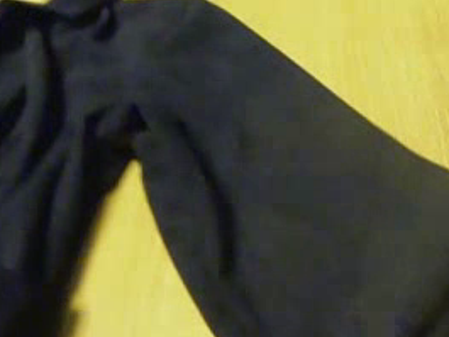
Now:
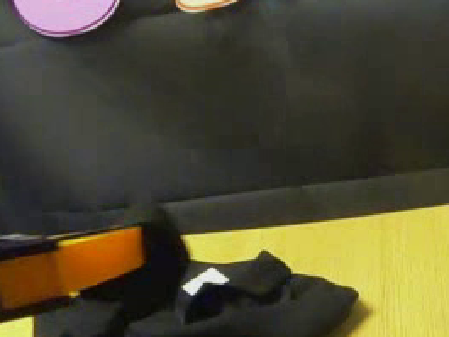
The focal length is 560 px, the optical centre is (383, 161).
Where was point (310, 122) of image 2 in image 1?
out of view
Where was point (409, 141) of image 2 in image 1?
out of view
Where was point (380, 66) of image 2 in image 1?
out of view
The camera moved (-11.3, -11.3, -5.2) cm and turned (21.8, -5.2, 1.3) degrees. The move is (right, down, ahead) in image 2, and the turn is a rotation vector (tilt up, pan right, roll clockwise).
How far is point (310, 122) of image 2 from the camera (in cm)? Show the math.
In image 1: out of view, so can't triangulate
Estimated depth ≈ 87.3 cm
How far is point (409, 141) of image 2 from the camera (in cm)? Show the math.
In image 1: out of view, so can't triangulate
Estimated depth ≈ 88.5 cm
